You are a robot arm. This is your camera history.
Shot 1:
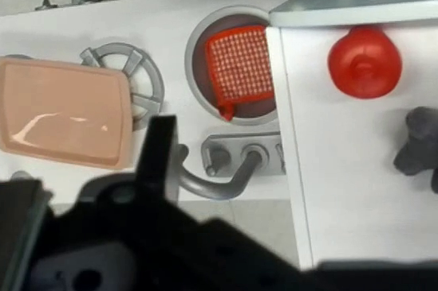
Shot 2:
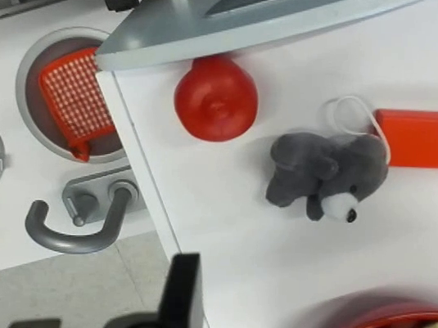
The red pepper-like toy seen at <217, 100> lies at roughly 28cm from the camera.
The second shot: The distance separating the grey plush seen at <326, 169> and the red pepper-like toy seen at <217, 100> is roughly 7cm.
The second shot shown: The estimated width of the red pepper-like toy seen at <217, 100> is 4cm.
